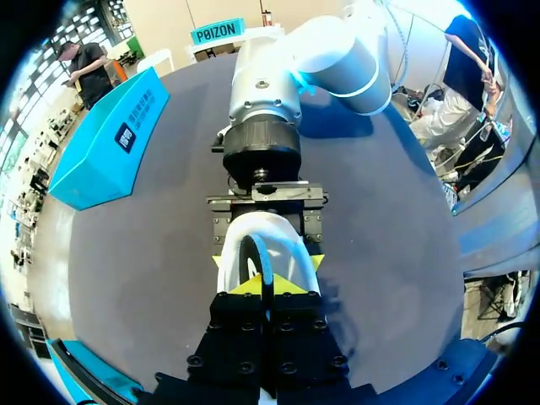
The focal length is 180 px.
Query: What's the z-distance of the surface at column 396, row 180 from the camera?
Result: 25.0 cm, roughly.
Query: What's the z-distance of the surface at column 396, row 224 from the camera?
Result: 22.2 cm, roughly.
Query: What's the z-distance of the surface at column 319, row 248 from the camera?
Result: 22.3 cm, roughly.
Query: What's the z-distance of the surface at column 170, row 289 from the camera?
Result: 21.7 cm, roughly.
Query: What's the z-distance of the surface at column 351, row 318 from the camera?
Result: 18.2 cm, roughly.
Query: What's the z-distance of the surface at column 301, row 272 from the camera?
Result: 12.8 cm, roughly.
